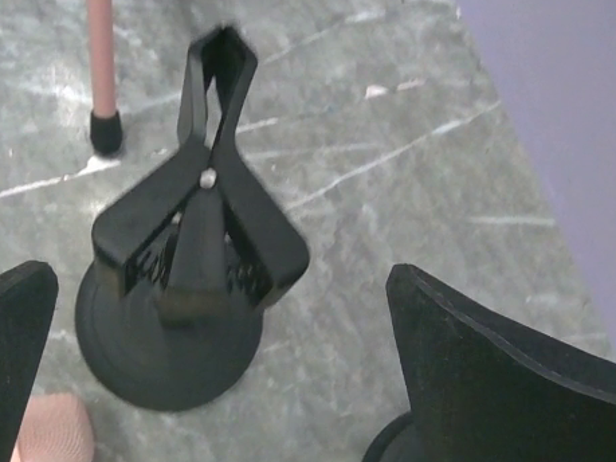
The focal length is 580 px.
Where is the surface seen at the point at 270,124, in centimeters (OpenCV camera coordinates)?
(-2.6, -7.2, 38.8)

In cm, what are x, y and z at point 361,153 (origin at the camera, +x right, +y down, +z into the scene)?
(3.5, -5.3, 40.0)

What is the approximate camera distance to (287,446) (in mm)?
347

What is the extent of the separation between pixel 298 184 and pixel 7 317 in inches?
10.93

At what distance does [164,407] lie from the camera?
0.323m

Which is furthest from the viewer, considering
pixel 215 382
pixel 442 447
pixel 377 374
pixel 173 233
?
pixel 377 374

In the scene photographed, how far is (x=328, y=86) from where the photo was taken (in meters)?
0.404

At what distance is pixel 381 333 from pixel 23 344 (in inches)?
10.89

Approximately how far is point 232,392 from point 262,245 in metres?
0.229

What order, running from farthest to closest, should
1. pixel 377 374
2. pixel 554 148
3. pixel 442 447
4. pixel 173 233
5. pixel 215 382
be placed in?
pixel 554 148 > pixel 377 374 > pixel 215 382 > pixel 173 233 > pixel 442 447

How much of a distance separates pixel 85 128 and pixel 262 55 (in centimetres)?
13.1

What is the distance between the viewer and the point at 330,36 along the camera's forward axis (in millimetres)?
414

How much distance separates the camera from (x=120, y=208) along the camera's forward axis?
0.131m

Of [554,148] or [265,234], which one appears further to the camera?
[554,148]

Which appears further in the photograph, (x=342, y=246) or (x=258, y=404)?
(x=342, y=246)

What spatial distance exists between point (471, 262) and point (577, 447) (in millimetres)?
341

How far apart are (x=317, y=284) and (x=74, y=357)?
0.501ft

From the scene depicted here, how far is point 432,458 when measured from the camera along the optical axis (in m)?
0.122

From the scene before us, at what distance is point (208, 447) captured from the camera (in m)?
0.335

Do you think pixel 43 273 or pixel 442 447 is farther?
pixel 43 273

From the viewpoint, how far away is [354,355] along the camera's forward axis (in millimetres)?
369

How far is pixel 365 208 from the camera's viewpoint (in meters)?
0.392

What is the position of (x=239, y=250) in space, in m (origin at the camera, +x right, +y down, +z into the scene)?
(-0.017, 0.005, 0.144)
